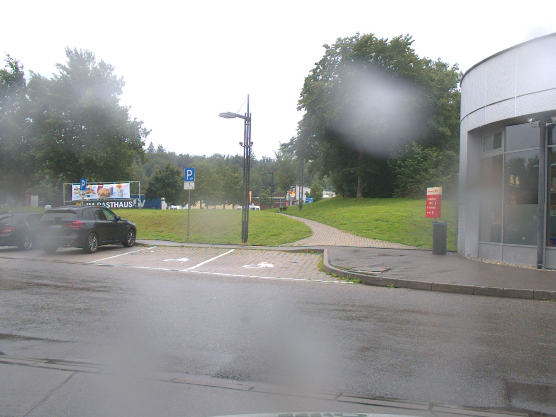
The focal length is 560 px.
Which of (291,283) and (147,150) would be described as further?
(147,150)

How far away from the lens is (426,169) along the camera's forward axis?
132 feet

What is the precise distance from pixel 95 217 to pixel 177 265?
573 cm

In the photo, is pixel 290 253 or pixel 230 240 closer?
pixel 290 253

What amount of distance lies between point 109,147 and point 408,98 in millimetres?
27664

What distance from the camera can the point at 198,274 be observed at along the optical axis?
44.6 feet

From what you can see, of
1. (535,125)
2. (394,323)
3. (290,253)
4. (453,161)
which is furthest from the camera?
(453,161)

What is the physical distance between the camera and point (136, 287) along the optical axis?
36.8 ft

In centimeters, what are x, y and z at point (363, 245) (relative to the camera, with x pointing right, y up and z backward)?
(308, -125, -2011)

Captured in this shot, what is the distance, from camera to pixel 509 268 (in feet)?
43.6

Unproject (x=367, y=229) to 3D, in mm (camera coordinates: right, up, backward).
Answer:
(4267, -947, -26725)

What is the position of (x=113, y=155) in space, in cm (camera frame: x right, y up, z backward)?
(-1492, 462, -5138)

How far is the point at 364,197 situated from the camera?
150ft

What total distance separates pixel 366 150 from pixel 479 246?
31064mm

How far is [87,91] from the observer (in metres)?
53.7

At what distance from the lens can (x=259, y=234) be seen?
25150 mm

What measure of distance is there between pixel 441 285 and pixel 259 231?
622 inches

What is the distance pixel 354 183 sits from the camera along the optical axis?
166 ft

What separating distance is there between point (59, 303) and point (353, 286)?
17.6 feet

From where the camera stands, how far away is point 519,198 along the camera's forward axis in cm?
2087

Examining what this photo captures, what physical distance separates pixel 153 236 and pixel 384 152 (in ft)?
84.3

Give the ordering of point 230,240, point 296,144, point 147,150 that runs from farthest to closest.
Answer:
point 147,150 → point 296,144 → point 230,240

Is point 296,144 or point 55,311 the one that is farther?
point 296,144
